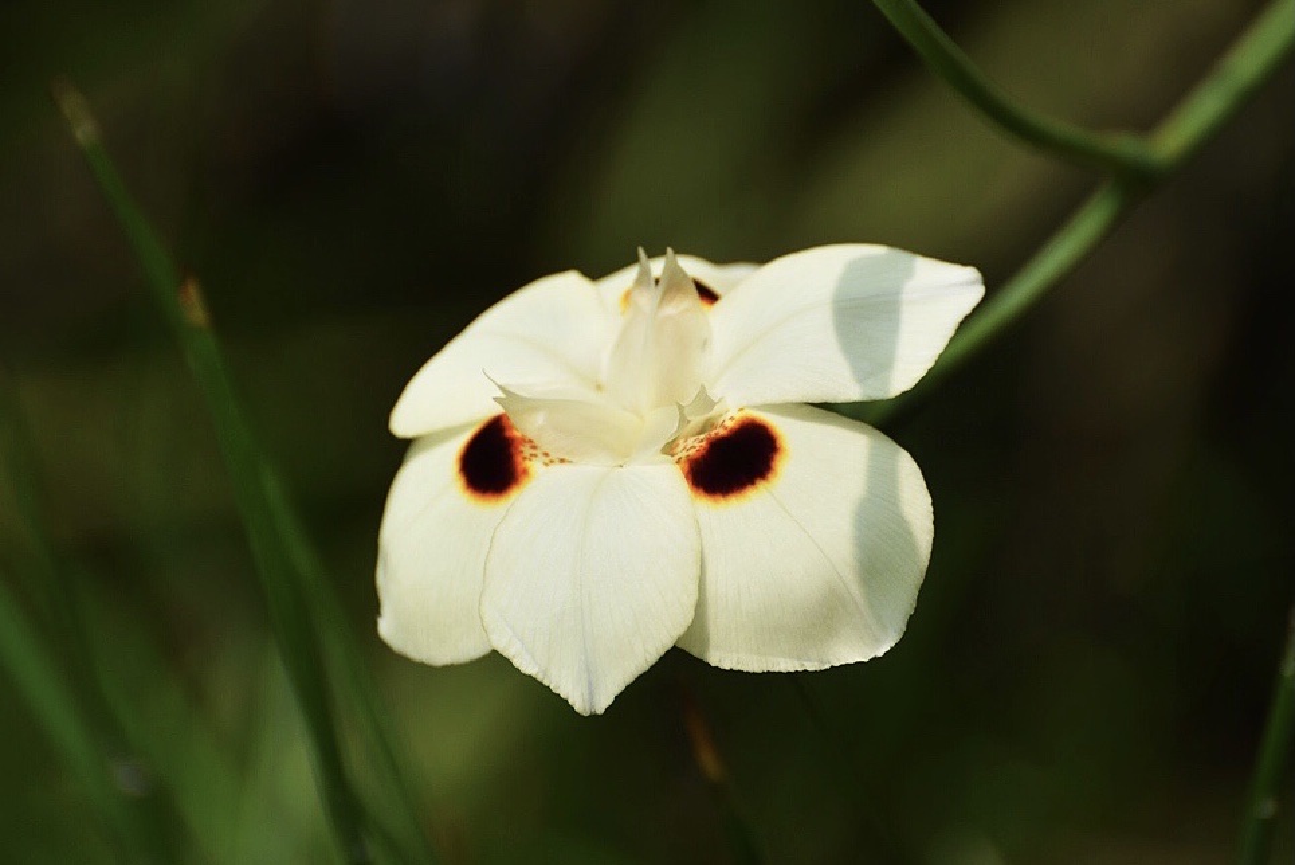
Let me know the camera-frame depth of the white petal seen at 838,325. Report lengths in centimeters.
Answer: 17.3 cm or so.
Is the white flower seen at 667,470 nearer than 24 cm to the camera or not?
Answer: Yep.
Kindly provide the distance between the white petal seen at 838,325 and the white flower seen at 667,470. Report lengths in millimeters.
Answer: approx 18 mm
